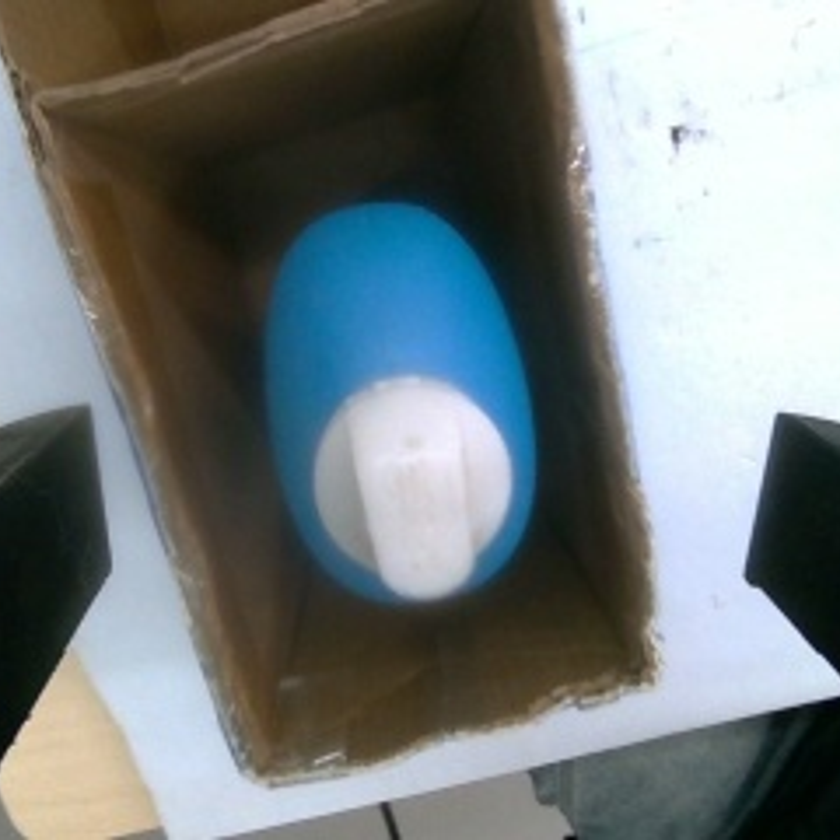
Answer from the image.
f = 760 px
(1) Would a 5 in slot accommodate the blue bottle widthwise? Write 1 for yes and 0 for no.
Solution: 1
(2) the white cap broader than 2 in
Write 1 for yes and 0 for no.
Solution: 0
